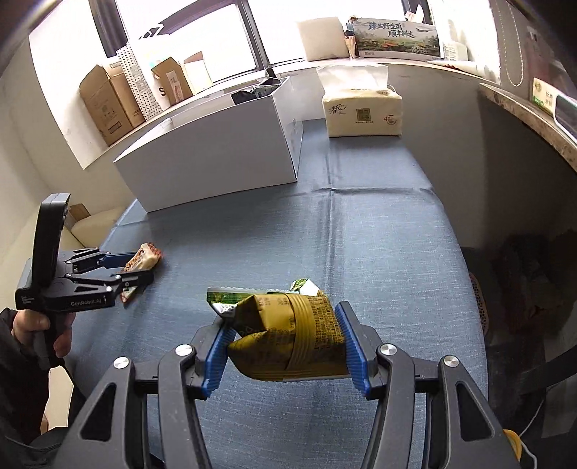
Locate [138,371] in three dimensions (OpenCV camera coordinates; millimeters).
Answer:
(-58, 52, 59)

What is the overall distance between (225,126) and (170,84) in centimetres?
77.6

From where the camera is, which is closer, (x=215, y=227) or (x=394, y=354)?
(x=394, y=354)

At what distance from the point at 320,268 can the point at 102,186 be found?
1.00m

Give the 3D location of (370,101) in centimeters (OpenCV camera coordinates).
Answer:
(13.3, -21.8, 30.0)

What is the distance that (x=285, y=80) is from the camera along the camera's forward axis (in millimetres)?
292

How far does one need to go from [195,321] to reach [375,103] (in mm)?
390

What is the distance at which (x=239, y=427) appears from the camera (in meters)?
0.11

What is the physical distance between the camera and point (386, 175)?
10.23 inches

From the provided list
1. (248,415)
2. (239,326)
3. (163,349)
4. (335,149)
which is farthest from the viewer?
(335,149)

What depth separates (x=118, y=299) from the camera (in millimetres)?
220

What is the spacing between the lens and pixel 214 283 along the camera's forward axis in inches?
8.04

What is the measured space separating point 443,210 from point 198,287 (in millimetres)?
273

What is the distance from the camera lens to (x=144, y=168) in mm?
281

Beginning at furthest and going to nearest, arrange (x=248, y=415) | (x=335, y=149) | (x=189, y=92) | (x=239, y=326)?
(x=189, y=92) → (x=335, y=149) → (x=248, y=415) → (x=239, y=326)

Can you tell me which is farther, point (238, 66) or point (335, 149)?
point (238, 66)

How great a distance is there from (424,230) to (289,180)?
0.18 metres

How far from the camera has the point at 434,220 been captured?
7.60 inches

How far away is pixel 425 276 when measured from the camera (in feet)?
0.51

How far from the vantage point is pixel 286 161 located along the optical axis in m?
0.27

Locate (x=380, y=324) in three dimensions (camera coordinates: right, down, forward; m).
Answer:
(0.067, 0.064, 0.141)

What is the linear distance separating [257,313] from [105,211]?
1137mm
